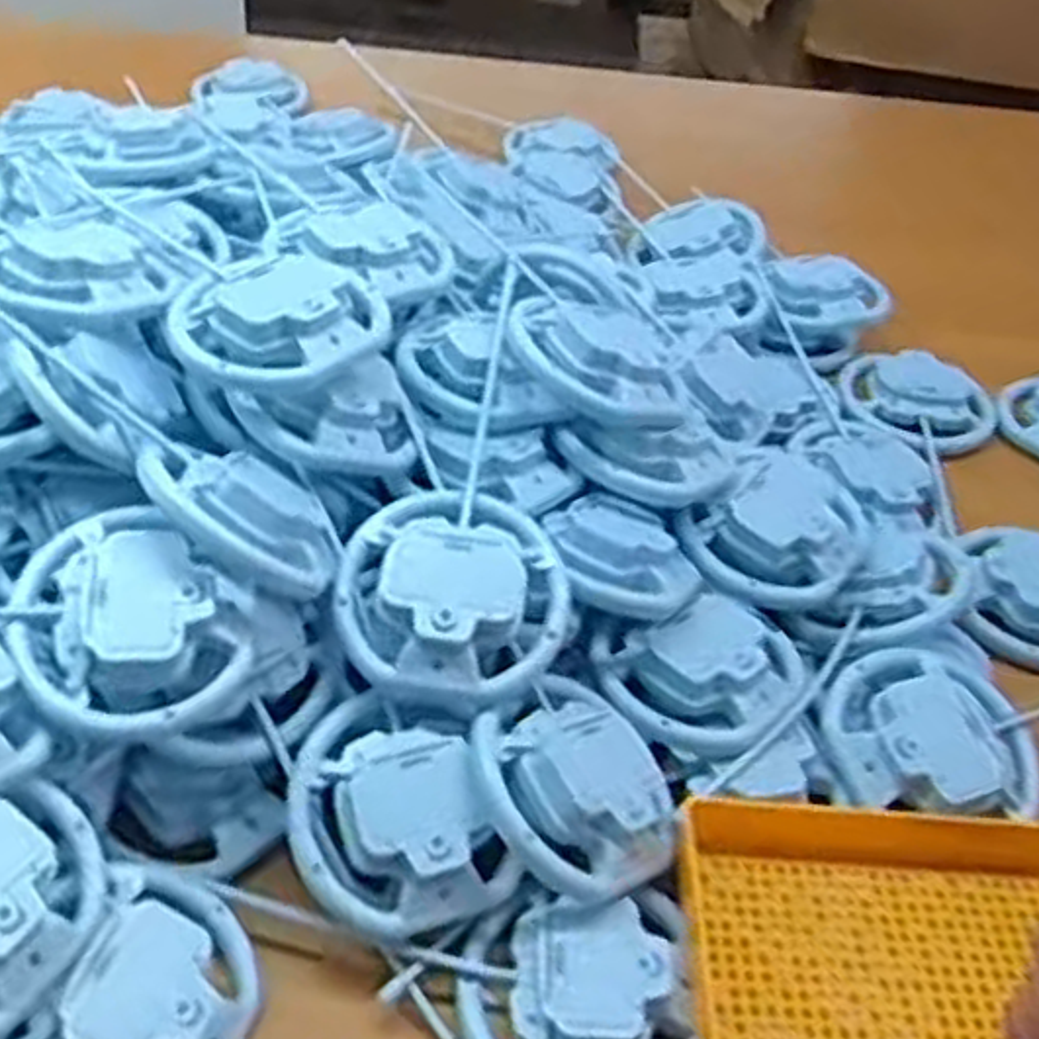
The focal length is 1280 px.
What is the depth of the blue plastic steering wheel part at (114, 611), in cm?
54.0
